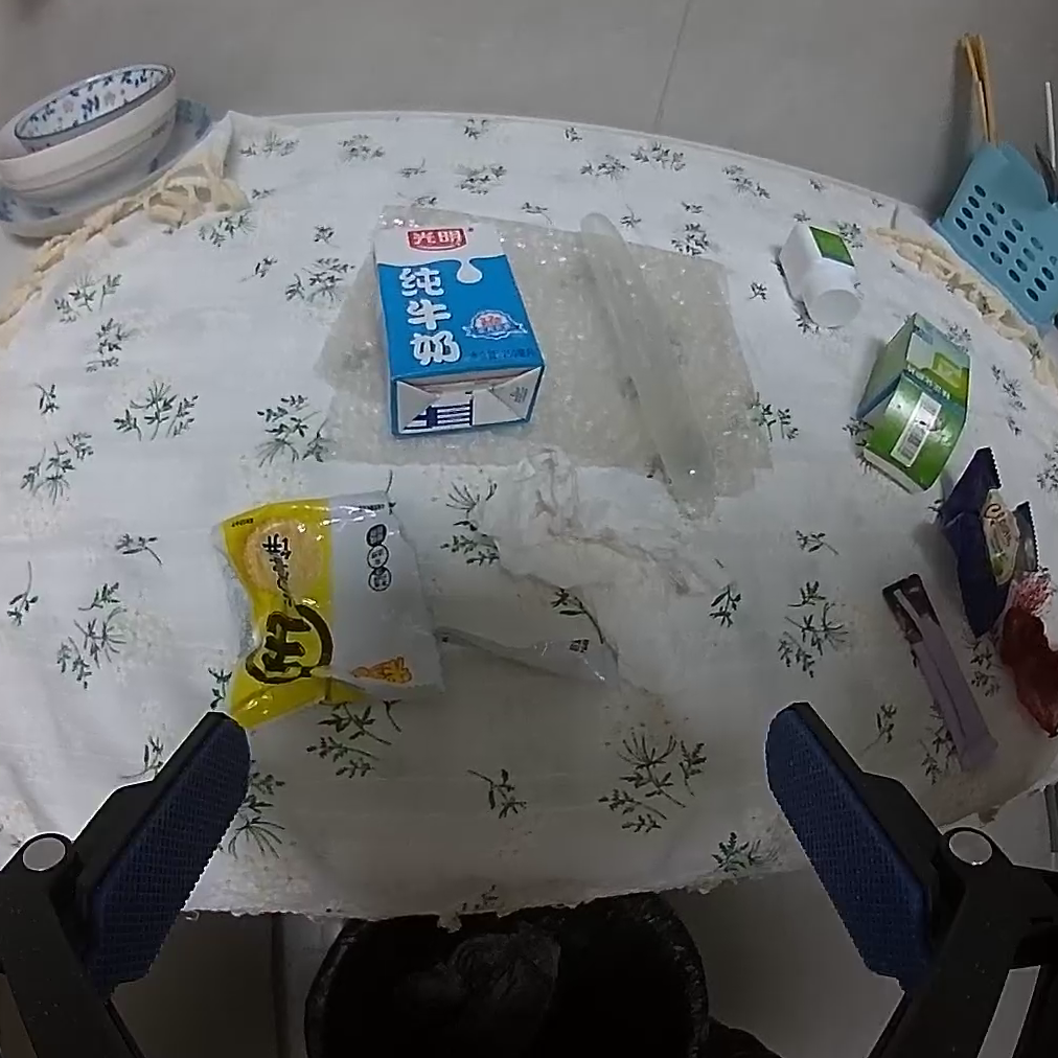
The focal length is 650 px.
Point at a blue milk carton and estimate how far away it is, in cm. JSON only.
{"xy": [467, 364], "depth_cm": 26.0}
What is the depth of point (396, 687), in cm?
24.3
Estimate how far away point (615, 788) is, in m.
0.232
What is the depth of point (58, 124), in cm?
34.4
